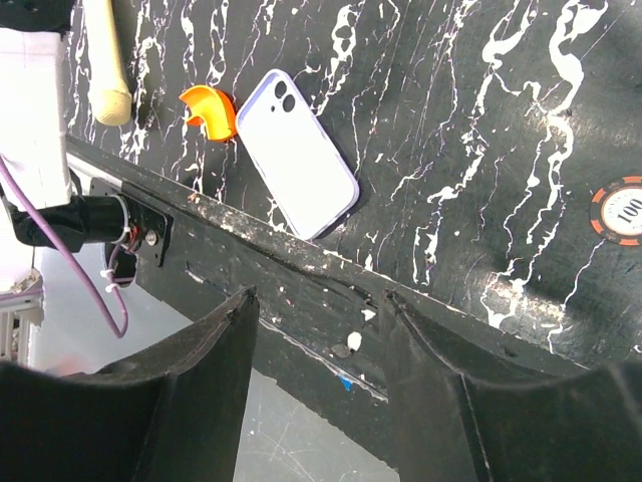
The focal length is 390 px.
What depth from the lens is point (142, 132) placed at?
505 mm

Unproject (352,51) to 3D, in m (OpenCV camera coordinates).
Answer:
(0.026, -0.160, 0.324)

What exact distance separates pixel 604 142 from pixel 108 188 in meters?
0.573

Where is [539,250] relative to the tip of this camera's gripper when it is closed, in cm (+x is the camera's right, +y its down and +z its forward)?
(14.4, -1.6, 10.7)

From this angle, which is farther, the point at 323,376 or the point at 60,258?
the point at 60,258

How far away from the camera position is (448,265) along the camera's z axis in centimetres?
29.1

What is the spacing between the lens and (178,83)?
0.458m

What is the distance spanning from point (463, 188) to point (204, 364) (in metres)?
0.245

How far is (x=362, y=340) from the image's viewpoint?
1.118 ft

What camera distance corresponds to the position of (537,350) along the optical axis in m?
0.261

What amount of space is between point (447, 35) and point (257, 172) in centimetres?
20.8

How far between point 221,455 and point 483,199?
9.45 inches

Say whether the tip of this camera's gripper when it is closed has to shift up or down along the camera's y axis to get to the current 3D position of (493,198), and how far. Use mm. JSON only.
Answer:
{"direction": "up", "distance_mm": 52}

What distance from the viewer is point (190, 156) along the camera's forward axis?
454 mm

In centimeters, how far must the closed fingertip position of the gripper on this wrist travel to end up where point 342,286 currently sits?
20.3

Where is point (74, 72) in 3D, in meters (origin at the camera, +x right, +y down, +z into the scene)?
(-0.382, -0.266, 0.602)

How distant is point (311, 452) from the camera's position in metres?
0.378

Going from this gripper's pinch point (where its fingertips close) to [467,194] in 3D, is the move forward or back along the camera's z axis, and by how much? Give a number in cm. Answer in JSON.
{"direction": "forward", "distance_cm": 13.0}

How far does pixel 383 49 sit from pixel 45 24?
0.247 meters

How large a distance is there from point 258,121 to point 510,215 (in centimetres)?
24.6

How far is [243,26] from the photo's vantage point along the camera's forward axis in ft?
1.286

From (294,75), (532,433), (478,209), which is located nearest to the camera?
(532,433)

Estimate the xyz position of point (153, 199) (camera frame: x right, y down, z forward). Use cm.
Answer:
(-21.6, -5.9, 50.5)

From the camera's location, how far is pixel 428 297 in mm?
302

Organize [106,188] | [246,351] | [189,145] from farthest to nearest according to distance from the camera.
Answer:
[106,188], [189,145], [246,351]

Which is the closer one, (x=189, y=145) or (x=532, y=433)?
(x=532, y=433)

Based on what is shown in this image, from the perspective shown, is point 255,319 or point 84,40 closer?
point 255,319
